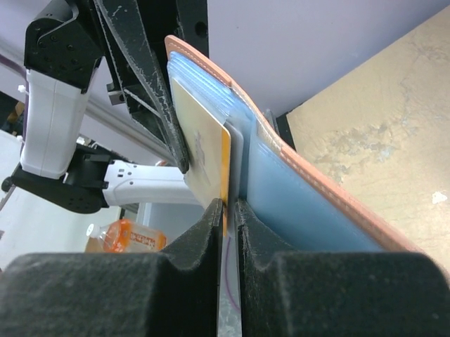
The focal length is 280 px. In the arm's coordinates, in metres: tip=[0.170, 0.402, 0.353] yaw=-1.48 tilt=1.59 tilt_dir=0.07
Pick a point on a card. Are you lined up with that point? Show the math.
Card: pixel (208, 140)
Going straight down, the gripper lands at: (227, 201)
Gap right in the image ≈ 0.016 m (measured in the arm's xy plane; from this camera angle, the point appears left of the landing spot)
Gap up in the image ≈ 0.012 m
Image right, in the arm's axes = (cos(yaw), sin(yaw)) = (cos(-1.48), sin(-1.48)) = (0.091, -0.996)
Image up, in the arm's axes = (-sin(yaw), cos(yaw)) = (0.996, 0.091)
Move = gap right · image right + gap up · image up = 0.016 · (0.091, -0.996) + 0.012 · (0.996, 0.091) = (0.013, -0.015) m
New position = tip + move = (0.170, 0.402) + (0.013, -0.015) = (0.183, 0.387) m
Length of the move = √(0.013² + (-0.015)²) = 0.01985 m
Lined up (within 0.02 m)? 0.01985 < 0.02, so yes
